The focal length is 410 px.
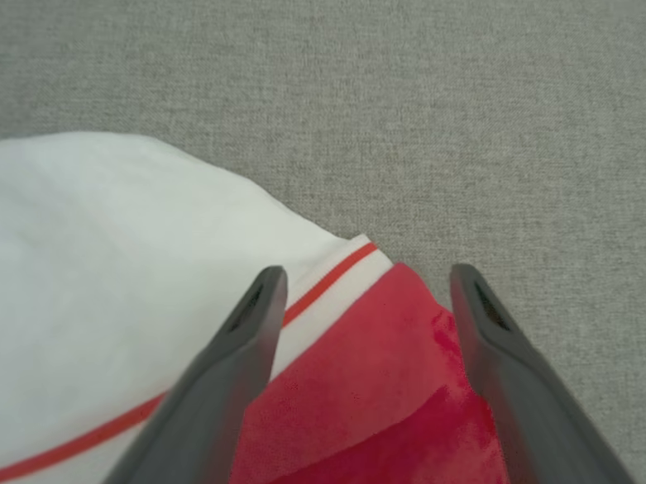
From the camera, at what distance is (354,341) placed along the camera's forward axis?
0.134 meters

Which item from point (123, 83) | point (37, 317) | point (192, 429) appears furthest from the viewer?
point (123, 83)

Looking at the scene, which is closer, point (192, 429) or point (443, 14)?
point (192, 429)

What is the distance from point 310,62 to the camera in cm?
15.6

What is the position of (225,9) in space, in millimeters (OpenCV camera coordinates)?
(-38, -91, 161)

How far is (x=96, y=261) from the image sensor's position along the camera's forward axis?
0.435 feet

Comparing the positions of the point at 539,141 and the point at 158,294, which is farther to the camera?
the point at 539,141

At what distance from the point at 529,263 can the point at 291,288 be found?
0.086m

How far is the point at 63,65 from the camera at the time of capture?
0.149 meters

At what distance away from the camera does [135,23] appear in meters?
0.156

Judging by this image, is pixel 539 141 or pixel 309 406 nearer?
pixel 309 406

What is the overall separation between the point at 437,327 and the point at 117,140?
12.5 centimetres

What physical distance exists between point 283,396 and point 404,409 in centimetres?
3.9

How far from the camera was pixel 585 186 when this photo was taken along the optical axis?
15.2cm

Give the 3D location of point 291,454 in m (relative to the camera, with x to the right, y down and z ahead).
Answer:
(-0.009, 0.066, 0.126)

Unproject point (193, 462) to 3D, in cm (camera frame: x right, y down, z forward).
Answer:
(-2.0, 3.4, 6.4)

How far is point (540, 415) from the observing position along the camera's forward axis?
6.5 centimetres

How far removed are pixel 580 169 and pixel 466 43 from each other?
0.225ft

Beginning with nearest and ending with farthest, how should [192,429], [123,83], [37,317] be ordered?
[192,429], [37,317], [123,83]

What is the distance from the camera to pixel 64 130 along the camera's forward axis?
0.467 feet

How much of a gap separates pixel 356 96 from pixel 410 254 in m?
0.063

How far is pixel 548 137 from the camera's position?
156mm

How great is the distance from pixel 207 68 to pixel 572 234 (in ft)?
0.491
